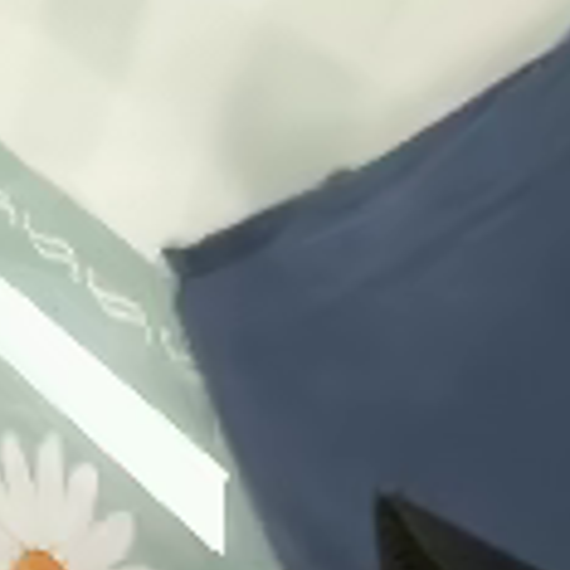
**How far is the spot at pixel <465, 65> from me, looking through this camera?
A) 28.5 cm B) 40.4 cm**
A) 28.5 cm

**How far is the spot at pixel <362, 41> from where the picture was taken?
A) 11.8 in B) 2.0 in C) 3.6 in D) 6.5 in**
A) 11.8 in

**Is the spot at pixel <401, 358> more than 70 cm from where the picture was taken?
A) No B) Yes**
A) No

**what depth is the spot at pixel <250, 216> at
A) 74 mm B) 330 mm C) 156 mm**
B) 330 mm

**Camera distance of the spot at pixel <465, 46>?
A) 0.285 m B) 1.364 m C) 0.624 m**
A) 0.285 m

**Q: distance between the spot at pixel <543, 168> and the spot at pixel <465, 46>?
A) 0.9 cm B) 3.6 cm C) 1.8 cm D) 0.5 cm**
B) 3.6 cm

